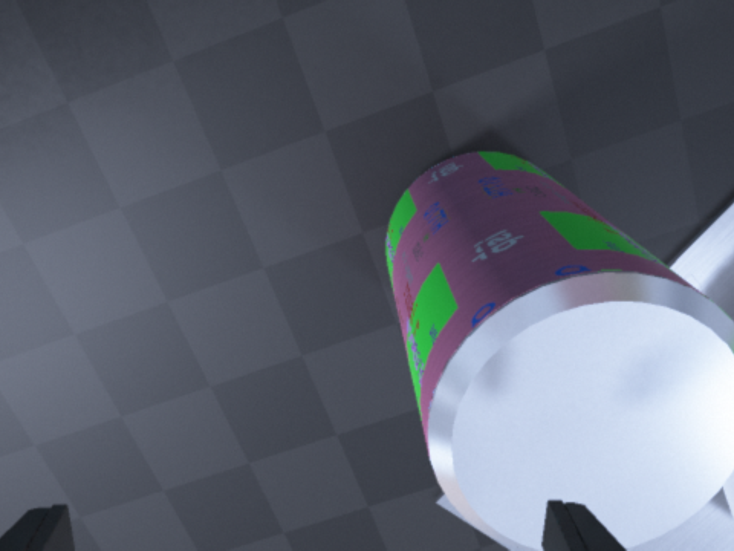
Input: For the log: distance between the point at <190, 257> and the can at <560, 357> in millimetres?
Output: It comes to 156 millimetres.
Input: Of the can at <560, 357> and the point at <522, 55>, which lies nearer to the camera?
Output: Closer: the can at <560, 357>
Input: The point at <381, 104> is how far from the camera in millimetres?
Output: Its depth is about 229 millimetres.
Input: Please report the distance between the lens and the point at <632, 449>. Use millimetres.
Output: The camera is 136 millimetres from the point at <632, 449>.
